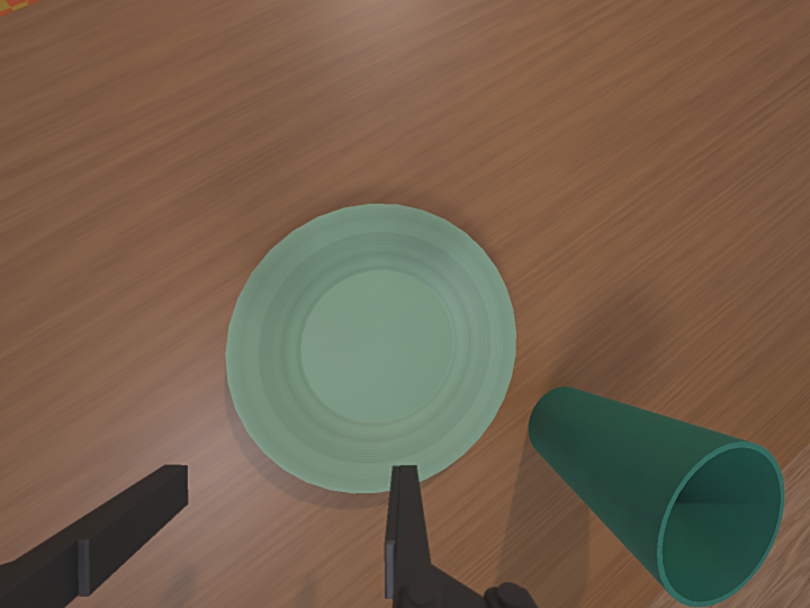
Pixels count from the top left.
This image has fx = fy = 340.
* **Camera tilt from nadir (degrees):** 17°
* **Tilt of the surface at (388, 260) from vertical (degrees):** 66°
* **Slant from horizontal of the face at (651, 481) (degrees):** 84°
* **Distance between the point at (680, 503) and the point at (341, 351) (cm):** 23.0 cm
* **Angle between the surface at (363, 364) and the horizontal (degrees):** 0°
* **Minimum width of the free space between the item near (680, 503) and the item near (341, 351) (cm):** 4.2 cm
